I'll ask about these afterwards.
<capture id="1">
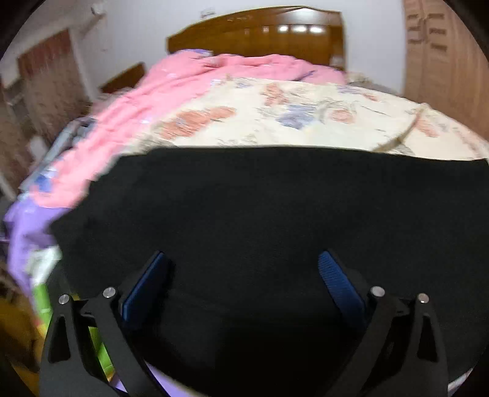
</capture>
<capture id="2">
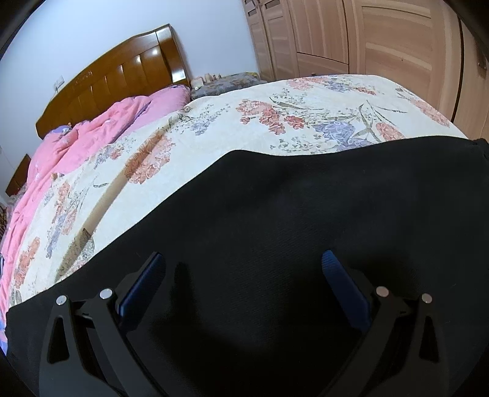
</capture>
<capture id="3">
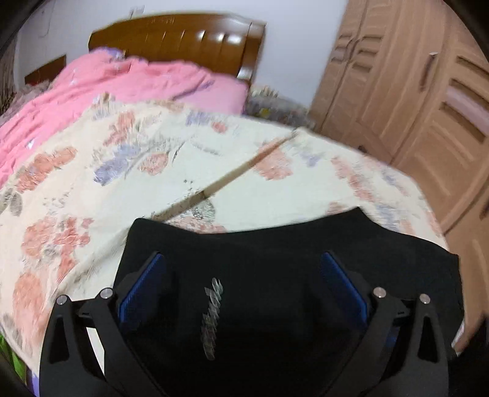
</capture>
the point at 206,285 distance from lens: 13.6 centimetres
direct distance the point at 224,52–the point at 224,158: 142.3 centimetres
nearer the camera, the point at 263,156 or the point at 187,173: the point at 187,173
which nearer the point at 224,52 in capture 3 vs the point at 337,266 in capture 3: the point at 337,266 in capture 3
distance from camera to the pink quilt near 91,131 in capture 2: 86.2 centimetres
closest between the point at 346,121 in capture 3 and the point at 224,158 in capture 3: the point at 224,158 in capture 3
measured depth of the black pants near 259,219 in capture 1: 12.2 centimetres
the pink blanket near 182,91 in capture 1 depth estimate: 66.7 centimetres
